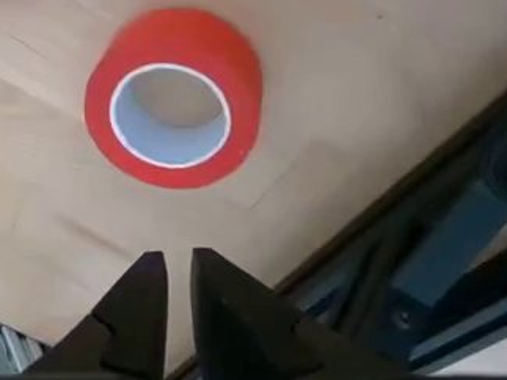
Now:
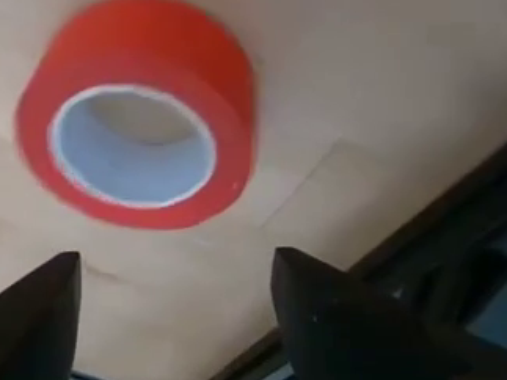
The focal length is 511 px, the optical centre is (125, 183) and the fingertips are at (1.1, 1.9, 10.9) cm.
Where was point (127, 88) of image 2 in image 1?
[179, 67]
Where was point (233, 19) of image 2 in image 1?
[256, 34]
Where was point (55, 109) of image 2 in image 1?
[122, 77]
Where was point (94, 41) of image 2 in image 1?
[157, 33]
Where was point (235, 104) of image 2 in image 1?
[252, 91]
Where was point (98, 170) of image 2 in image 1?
[137, 132]
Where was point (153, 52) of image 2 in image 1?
[200, 44]
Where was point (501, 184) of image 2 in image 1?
[428, 178]
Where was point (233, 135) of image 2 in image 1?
[246, 112]
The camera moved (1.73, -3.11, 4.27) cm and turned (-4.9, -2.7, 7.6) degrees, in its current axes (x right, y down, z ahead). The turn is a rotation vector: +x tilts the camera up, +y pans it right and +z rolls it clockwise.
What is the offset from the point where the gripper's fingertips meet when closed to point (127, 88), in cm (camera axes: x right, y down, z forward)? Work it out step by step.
Same point in image 1: (179, 67)
Lens distortion: small
With the camera's turn undone = (179, 67) rotated by (4.9, 2.7, -7.6) degrees = (186, 11)
Disparity in y = 11 - 88 = -77 px
Pixels from centre = 11 - 183 = -172 px
Depth = (focal length × move down - pixels from centre × move ahead) / disparity = (511 × (-3.11) - (-172) × 4.27) / (-77) = (-1589.21 - (-734.44)) / (-77) = -854.77 / (-77) = 11.1 cm
Right of the camera = (x - centre x) × depth / focal length = (127 - 125) × 11.1 / 511 = 0.0 cm
Down from the camera = (y - centre y) × depth / focal length = (88 - 183) × 11.1 / 511 = -2.1 cm
From the fingertips = (right, down, depth) - fingertips = (0.0, -2.1, 11.1) - (1.1, 1.9, 10.9) = (-1.1, -4.0, 0.2) cm
Would closing now pinch that exact spot? no
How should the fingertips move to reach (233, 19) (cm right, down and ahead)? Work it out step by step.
Same point in image 1: (256, 34)
Lens distortion: small
With the camera's turn undone = (256, 34) rotated by (4.9, 2.7, -7.6) degrees = (262, -35)
Disparity in y = -35 - 19 = -54 px
Pixels from centre = -35 - 183 = -218 px
Depth = (focal length × move down - pixels from centre × move ahead) / disparity = (511 × (-3.11) - (-218) × 4.27) / (-54) = (-1589.21 - (-930.86)) / (-54) = -658.35 / (-54) = 12.2 cm
Right of the camera = (x - centre x) × depth / focal length = (233 - 125) × 12.2 / 511 = 2.6 cm
Down from the camera = (y - centre y) × depth / focal length = (19 - 183) × 12.2 / 511 = -3.9 cm
From the fingertips = (right, down, depth) - fingertips = (2.6, -3.9, 12.2) - (1.1, 1.9, 10.9) = (1.5, -5.8, 1.3) cm
Would closing now pinch that exact spot? no
